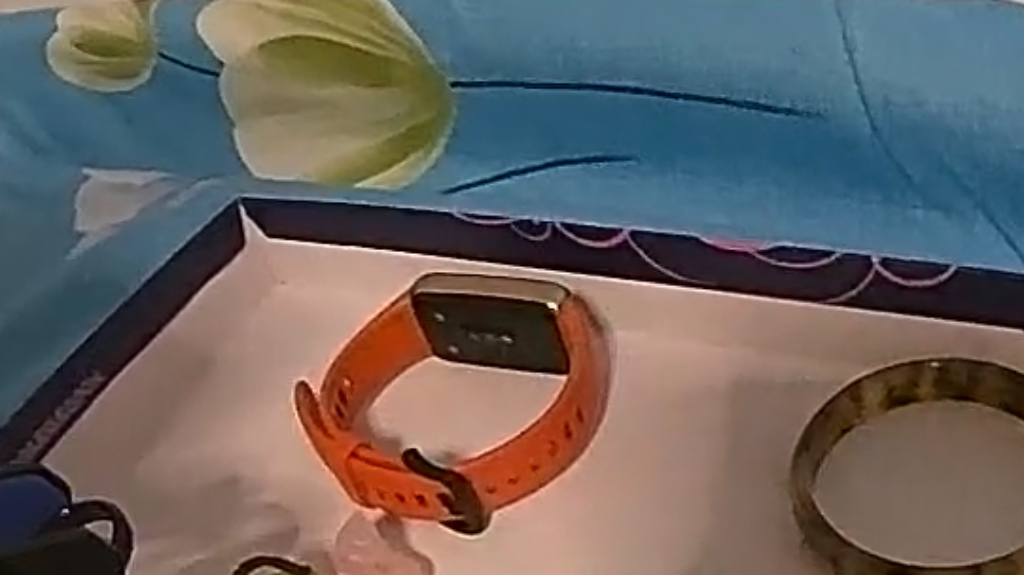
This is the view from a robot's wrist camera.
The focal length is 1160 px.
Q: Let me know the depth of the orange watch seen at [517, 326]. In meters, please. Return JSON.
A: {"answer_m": 0.274}
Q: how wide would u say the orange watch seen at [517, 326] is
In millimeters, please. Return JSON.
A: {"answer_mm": 68}
